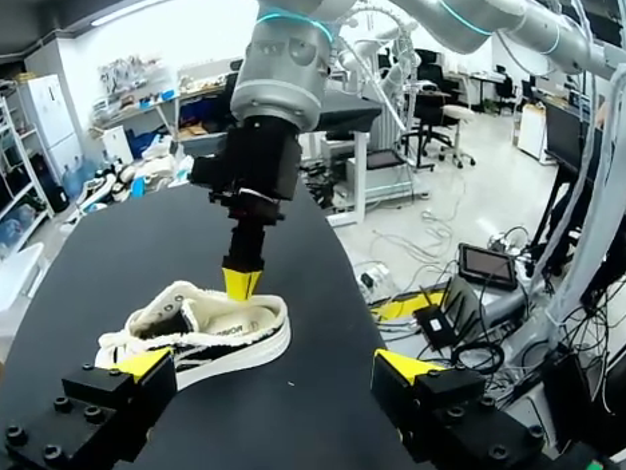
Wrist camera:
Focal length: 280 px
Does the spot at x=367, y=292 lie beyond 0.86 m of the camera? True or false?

true

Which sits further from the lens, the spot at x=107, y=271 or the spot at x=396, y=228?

the spot at x=396, y=228

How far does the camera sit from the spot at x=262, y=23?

0.24 m

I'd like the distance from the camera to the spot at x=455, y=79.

4.31 m

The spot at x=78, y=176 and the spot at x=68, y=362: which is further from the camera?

the spot at x=78, y=176

